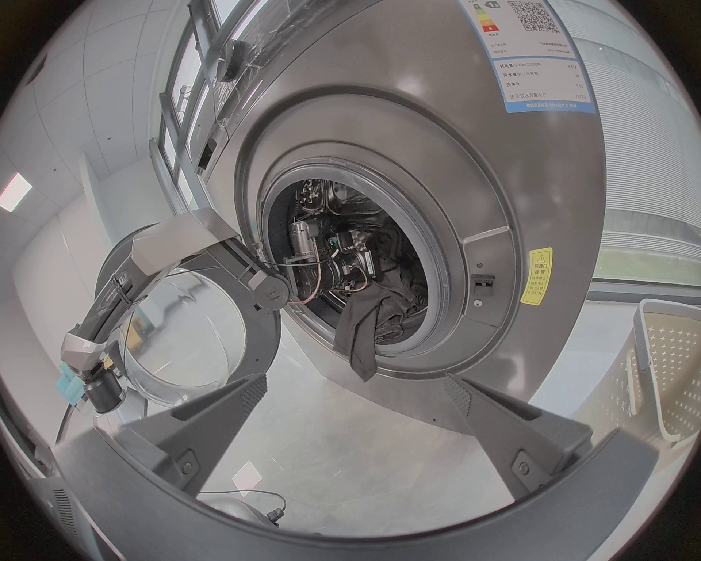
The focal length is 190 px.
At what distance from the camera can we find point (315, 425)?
0.503 meters

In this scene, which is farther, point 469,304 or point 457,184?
point 469,304

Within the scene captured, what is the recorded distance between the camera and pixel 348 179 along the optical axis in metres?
0.166

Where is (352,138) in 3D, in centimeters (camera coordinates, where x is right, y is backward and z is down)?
(0.1, -14.2, -12.3)

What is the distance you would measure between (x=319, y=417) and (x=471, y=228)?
0.654 metres

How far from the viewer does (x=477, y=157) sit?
0.324ft

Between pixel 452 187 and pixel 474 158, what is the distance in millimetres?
28

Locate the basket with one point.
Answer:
(671,365)

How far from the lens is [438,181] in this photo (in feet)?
0.422

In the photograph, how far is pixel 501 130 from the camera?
0.078m

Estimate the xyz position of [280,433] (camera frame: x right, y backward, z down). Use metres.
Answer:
(-0.238, -0.500, 0.512)

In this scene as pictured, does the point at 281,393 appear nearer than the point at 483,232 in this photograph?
No

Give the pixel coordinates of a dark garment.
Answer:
(362, 329)

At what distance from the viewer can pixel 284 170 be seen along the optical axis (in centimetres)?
20.1

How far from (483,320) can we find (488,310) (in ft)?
0.049

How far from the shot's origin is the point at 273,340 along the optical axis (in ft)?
1.350

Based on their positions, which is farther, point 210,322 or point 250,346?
point 250,346

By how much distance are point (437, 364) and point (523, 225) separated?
22.0 cm

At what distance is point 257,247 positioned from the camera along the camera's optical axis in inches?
14.36
